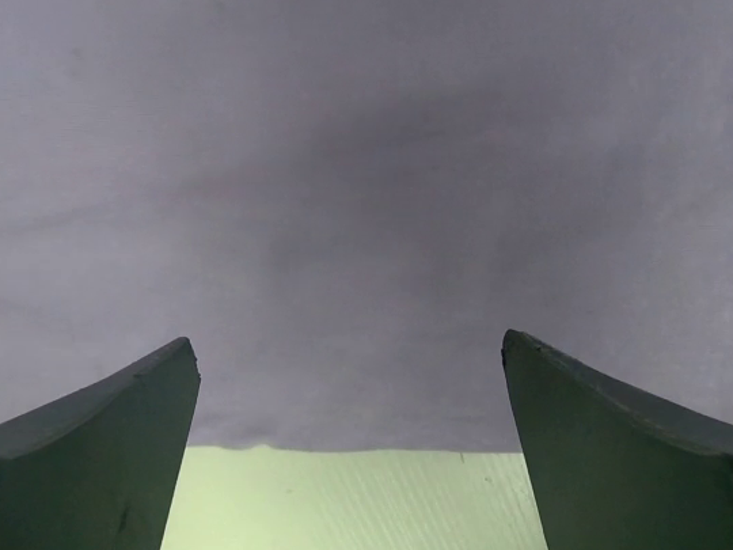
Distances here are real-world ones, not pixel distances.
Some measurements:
Euclidean distance pixel x=623, y=326 to pixel x=483, y=546 - 4 inches
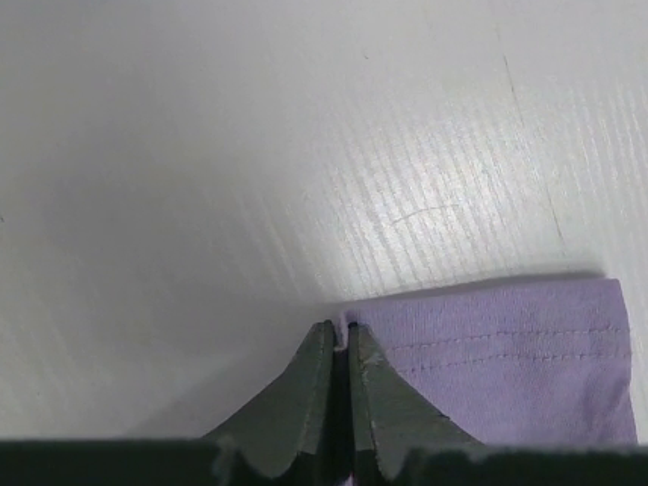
Euclidean distance pixel x=171, y=368 to pixel x=279, y=123 - 3 inches
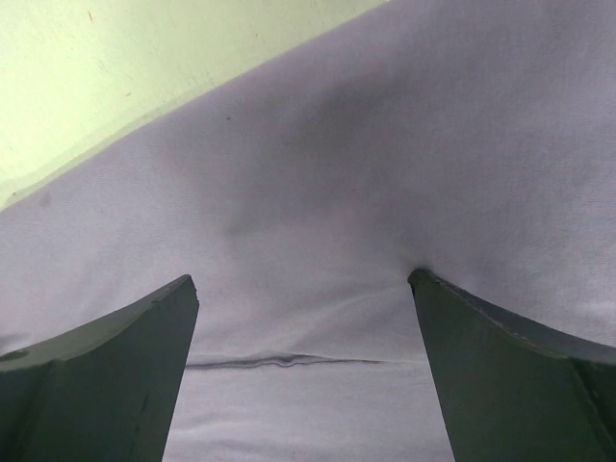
Euclidean distance pixel x=203, y=244 to pixel x=556, y=394 - 6 inches
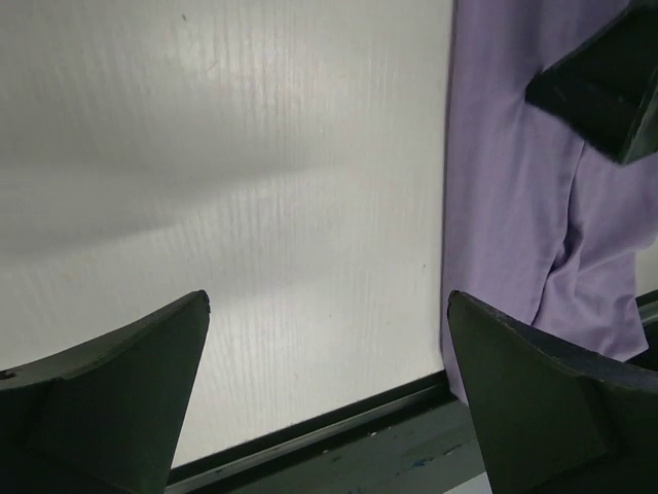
Euclidean distance pixel x=539, y=380 to pixel x=249, y=141 - 6 inches
